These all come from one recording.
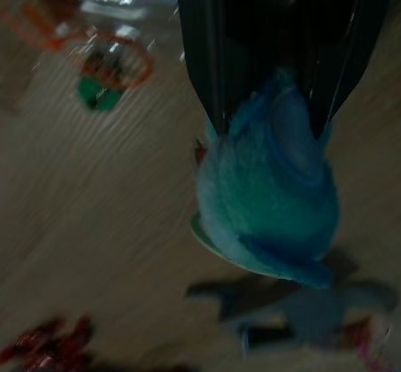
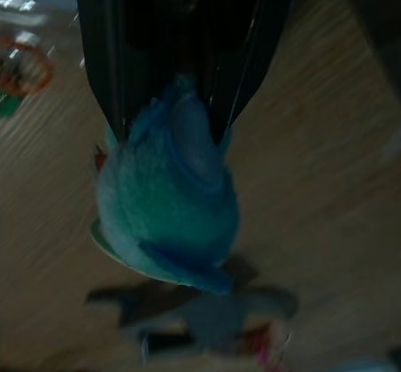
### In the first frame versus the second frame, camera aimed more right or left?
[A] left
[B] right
[A] left

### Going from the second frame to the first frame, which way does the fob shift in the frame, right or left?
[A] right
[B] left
[A] right

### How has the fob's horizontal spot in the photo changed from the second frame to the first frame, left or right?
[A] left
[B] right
[B] right

